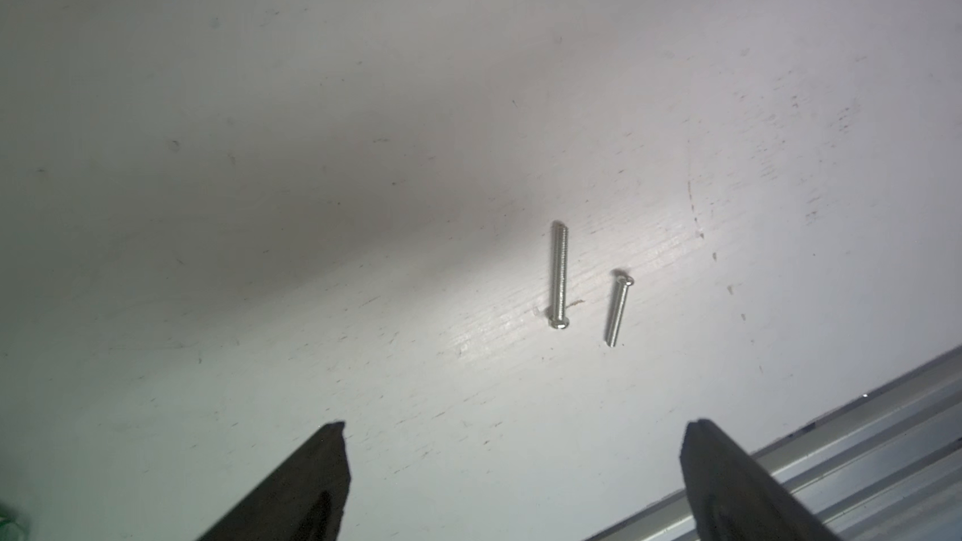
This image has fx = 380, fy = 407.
[request] gripper pushed 14 centimeters where it points... still short of the screw @ x=624, y=280?
1. Yes 2. No
[reply] 2.
[request] Estimate the left/right move needed to align the gripper with the screw @ x=624, y=280.
1. right 5 centimeters 2. left 5 centimeters
[reply] 1.
